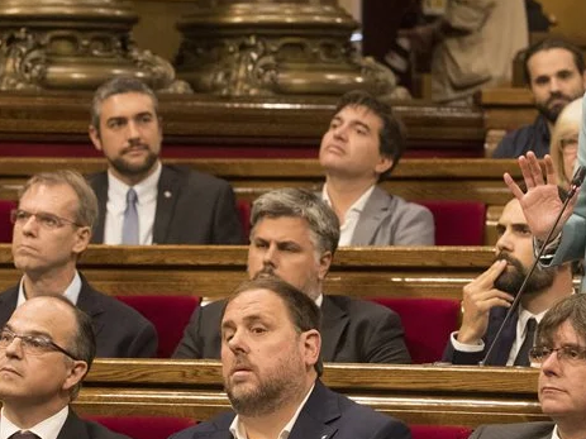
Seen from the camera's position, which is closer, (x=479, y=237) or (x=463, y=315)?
(x=463, y=315)

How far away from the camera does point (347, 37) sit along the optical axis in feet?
44.0

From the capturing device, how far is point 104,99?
10.6m

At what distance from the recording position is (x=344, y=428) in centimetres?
666

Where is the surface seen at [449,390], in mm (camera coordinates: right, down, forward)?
(245, 267, 6782)

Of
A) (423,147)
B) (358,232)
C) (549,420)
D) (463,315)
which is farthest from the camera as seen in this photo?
(423,147)

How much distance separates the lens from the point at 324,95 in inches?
514

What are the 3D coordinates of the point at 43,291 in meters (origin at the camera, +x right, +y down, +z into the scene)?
(-0.50, 0.15, 8.73)

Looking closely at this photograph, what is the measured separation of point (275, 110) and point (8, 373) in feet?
18.9

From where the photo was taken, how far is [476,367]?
6.77 metres

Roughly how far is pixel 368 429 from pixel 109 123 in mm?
4034

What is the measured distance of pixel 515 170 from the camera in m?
10.9

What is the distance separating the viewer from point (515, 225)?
8.11 metres

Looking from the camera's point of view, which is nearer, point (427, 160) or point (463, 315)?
point (463, 315)

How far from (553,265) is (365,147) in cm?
321

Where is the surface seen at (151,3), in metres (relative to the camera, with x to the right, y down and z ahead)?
(-0.47, -0.72, 14.35)

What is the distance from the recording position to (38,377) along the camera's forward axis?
711 centimetres

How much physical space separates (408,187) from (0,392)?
4.17m

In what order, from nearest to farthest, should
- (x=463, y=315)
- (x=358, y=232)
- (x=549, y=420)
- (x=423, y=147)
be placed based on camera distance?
(x=549, y=420) < (x=463, y=315) < (x=358, y=232) < (x=423, y=147)

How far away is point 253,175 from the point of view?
37.4 feet

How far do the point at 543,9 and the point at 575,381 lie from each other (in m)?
14.2

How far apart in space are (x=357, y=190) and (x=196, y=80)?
327 cm

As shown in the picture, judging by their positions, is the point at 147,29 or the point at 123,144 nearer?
the point at 123,144
